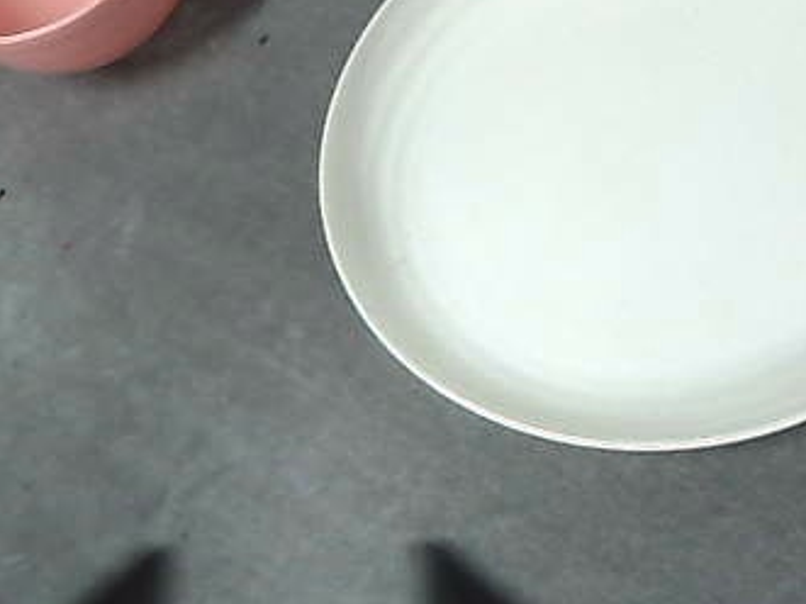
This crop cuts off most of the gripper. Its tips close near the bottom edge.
Input: how far r the fingers from the white plate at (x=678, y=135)
(A) 18.4 inches (B) 31.7 inches (C) 10.7 inches (D) 54.6 inches
Output: C
